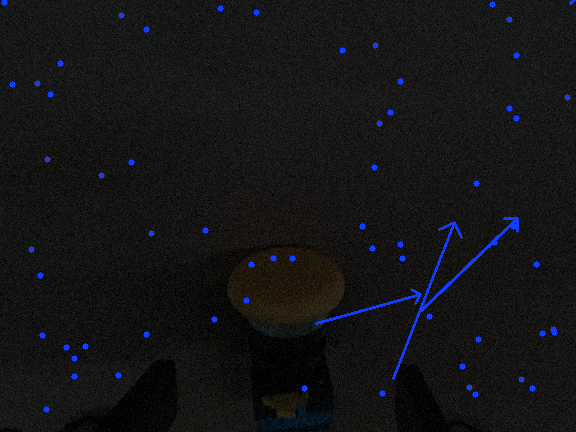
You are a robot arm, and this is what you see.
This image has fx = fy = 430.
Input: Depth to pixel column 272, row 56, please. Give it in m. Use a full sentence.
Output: Pixel column 272, row 56 has a depth from the camera of 0.127 meters.
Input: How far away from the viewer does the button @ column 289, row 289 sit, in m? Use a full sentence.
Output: Judging by eye, the button @ column 289, row 289 is 0.137 meters from the camera.
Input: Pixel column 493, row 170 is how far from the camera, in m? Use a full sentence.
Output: Seen from the camera, pixel column 493, row 170 lies at a depth of 0.150 meters.
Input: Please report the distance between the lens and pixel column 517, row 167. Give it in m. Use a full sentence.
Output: The range from the camera to pixel column 517, row 167 is 0.150 meters.
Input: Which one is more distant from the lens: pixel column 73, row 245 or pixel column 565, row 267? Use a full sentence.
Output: Between pixel column 565, row 267 and pixel column 73, row 245, the one that lies farther from the camera is pixel column 565, row 267.
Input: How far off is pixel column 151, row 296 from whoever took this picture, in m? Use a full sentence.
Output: Along the camera's viewing axis, pixel column 151, row 296 is 0.164 meters out.
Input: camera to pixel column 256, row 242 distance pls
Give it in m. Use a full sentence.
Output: Along the camera's viewing axis, pixel column 256, row 242 is 0.157 meters out.
